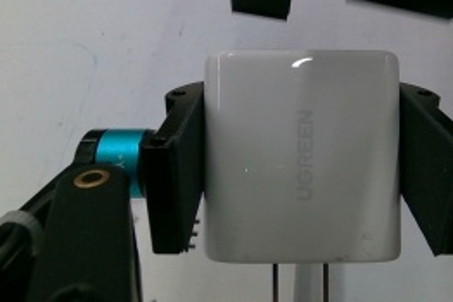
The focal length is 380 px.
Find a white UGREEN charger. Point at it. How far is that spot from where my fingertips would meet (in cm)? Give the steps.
Where the fingertips would meet: pixel (296, 131), depth ≈ 11.4 cm
White UGREEN charger: pixel (303, 104), depth ≈ 8.9 cm
Ahead = object depth − fingertip depth = 8.9 − 11.4 = -2.5 cm
Right of the fingertips ≈ 0.0 cm
Down from the fingertips ≈ -0.8 cm
Distance = √(ahead² + right² + down²) = √((-2.5)² + 0.0² + (-0.8)²) = 2.6 cm
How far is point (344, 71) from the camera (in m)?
0.087
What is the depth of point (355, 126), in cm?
8.9
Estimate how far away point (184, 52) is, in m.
0.295
